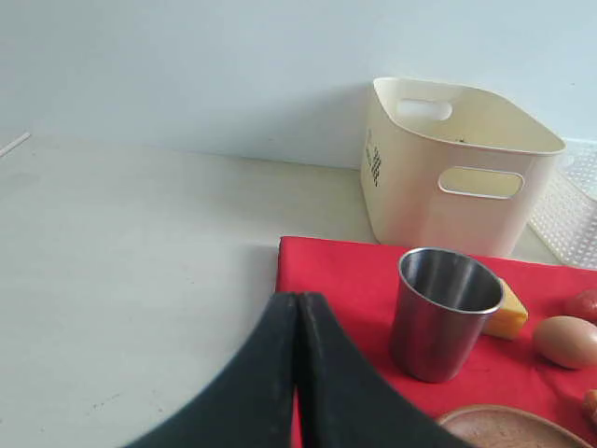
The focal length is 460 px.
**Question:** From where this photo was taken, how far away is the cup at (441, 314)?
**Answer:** 12.3 inches

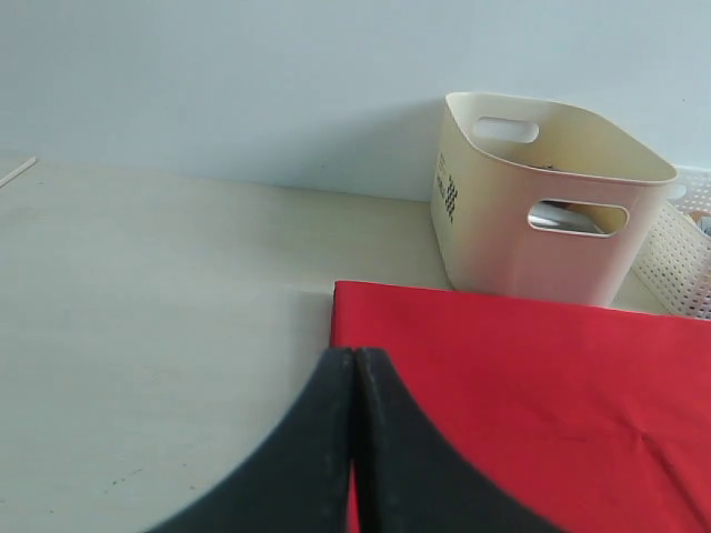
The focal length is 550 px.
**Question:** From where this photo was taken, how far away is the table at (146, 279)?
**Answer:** 19.0 inches

